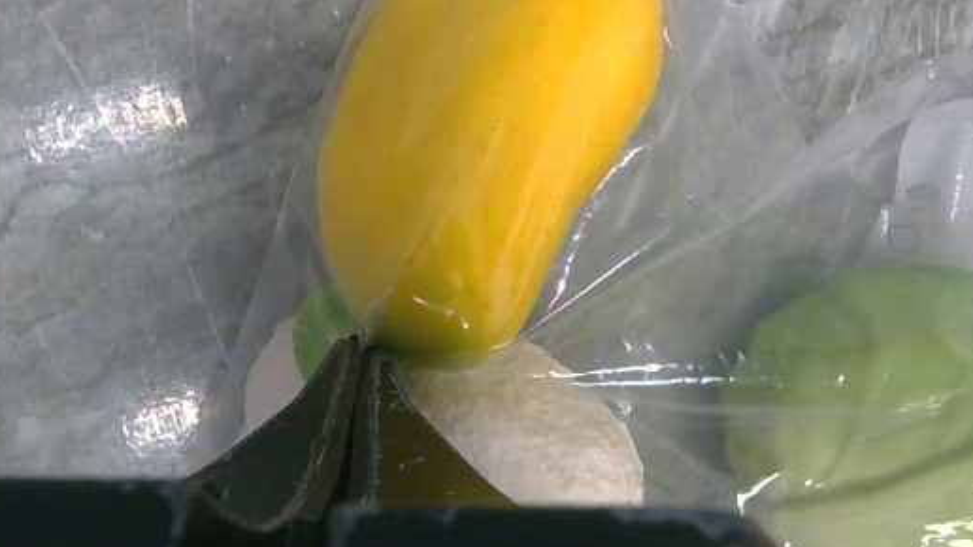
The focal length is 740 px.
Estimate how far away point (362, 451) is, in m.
0.091
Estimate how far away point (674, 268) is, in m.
0.238
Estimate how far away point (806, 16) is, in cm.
22.2
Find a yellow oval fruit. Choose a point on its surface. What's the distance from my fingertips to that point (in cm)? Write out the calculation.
Where the fingertips would meet: pixel (365, 360), depth ≈ 14.9 cm
Yellow oval fruit: pixel (500, 80), depth ≈ 13.8 cm
Ahead = object depth - fingertip depth = 13.8 - 14.9 = -1.1 cm
Right of the fingertips ≈ 2.6 cm
Down from the fingertips ≈ -5.4 cm
Distance = sqrt(ahead^2 + right^2 + down^2) = sqrt((-1.1)^2 + 2.6^2 + (-5.4)^2) = 6.1 cm
